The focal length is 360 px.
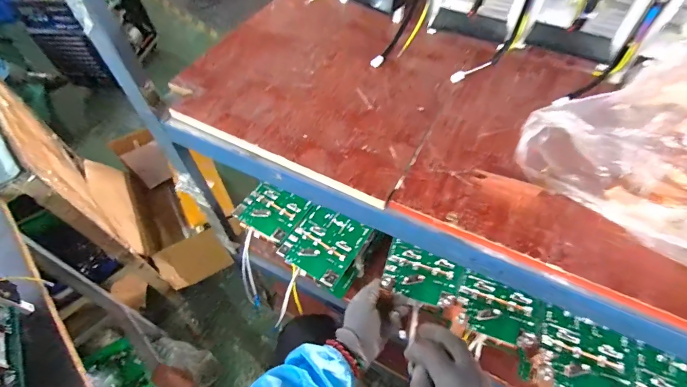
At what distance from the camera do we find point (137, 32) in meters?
2.148

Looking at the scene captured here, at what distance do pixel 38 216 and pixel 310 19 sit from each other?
35.05 inches

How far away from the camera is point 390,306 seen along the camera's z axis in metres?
0.601

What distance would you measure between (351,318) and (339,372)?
4.07 inches

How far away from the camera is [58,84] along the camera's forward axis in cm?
210.8

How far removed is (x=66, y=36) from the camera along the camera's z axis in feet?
6.413

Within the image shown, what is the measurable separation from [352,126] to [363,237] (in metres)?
0.264

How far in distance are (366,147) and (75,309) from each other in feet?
3.265

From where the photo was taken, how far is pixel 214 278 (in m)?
1.280

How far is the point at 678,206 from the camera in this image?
0.331 meters

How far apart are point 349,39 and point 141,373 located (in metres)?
1.132

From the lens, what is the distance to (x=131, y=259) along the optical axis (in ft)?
3.383

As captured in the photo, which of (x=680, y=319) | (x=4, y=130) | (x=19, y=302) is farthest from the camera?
(x=4, y=130)

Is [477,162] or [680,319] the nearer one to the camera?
[680,319]

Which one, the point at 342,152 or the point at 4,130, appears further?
the point at 4,130

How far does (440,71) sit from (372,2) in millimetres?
179

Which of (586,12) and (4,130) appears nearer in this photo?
(586,12)

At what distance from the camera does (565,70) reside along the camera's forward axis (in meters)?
0.511

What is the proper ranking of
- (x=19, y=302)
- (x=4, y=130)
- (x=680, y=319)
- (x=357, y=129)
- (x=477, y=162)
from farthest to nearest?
(x=4, y=130) → (x=19, y=302) → (x=357, y=129) → (x=477, y=162) → (x=680, y=319)

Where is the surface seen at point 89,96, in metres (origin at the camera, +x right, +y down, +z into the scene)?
(-1.325, -0.504, 1.881)

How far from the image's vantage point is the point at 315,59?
550mm

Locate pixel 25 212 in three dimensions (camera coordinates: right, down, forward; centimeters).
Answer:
(-81.8, 4.9, 92.7)

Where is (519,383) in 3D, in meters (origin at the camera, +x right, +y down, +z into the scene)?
(0.317, 0.342, 0.650)
